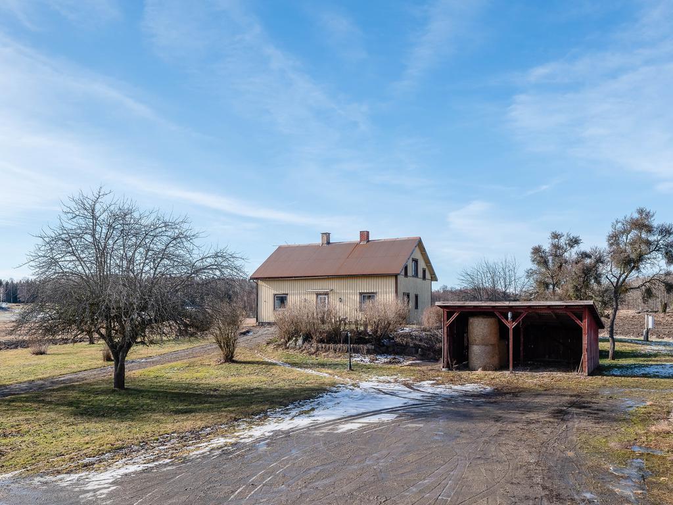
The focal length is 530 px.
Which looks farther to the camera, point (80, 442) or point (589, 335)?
point (589, 335)

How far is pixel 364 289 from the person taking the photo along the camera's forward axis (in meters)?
31.2

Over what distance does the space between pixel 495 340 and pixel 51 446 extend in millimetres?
14872

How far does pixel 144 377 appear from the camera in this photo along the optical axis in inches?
664

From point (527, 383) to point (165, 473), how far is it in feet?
39.4

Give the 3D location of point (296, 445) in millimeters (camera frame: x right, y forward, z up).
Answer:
(-660, 8750, -3200)

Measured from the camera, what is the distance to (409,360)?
70.5ft

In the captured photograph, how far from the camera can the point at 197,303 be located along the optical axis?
13.1 metres

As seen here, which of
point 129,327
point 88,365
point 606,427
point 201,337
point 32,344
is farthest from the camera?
point 32,344

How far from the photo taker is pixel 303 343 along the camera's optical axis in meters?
23.5

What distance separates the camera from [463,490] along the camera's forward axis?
6.40 meters

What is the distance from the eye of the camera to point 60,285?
485 inches

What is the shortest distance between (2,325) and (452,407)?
133 ft

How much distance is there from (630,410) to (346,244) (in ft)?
80.9

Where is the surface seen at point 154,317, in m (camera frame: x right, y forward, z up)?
(-4.35, 12.63, -1.57)

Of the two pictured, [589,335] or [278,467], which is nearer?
[278,467]

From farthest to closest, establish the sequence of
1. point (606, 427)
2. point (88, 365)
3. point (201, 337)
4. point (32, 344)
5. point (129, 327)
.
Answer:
point (32, 344)
point (88, 365)
point (201, 337)
point (129, 327)
point (606, 427)

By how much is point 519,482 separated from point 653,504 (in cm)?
145

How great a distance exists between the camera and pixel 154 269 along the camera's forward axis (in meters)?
13.1

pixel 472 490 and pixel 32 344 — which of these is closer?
pixel 472 490

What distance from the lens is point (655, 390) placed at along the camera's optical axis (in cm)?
1453

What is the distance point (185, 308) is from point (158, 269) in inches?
49.0

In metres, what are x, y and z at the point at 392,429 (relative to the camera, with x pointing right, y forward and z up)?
(1.04, 9.80, -3.29)
